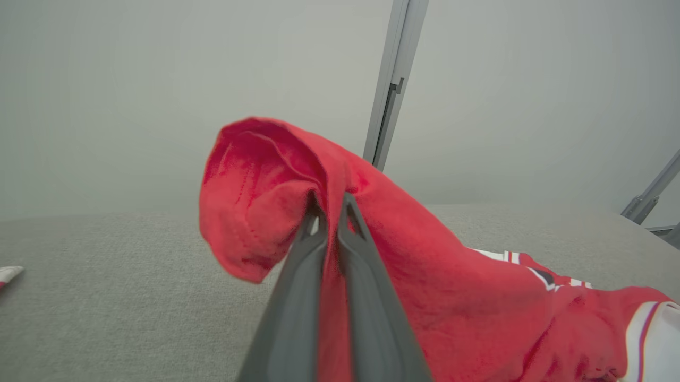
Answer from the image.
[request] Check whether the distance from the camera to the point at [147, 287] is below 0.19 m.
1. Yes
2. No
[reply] 2
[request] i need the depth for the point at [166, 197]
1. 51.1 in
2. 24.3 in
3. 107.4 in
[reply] 2
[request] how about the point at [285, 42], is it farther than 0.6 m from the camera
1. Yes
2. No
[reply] 2
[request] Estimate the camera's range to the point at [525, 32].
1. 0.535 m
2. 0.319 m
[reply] 1
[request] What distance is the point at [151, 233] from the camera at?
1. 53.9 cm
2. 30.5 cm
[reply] 2
